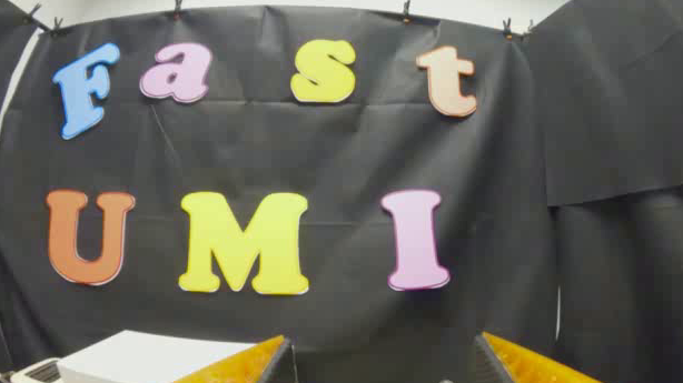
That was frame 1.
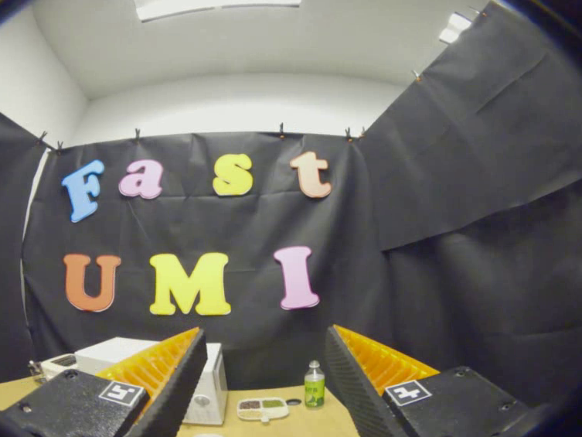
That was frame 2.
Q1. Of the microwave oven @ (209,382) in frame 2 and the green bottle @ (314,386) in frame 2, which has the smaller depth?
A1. The microwave oven

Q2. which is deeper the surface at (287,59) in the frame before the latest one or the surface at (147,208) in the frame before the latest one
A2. The surface at (287,59) in the frame before the latest one

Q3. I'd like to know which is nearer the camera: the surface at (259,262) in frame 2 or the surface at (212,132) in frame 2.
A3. The surface at (259,262) in frame 2

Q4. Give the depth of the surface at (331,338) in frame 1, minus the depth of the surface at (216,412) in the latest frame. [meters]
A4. 0.402 m

